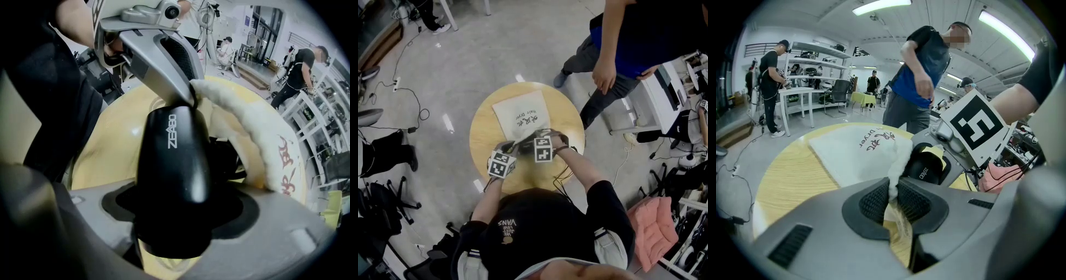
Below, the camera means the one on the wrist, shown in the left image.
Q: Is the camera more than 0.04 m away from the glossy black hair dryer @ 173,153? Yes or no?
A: yes
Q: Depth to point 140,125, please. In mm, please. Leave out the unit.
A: 172
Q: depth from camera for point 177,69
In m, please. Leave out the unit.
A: 0.070
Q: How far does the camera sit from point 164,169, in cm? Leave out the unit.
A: 8.9
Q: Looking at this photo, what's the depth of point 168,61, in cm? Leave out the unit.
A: 6.3
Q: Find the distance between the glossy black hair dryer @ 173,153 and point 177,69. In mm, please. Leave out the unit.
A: 91
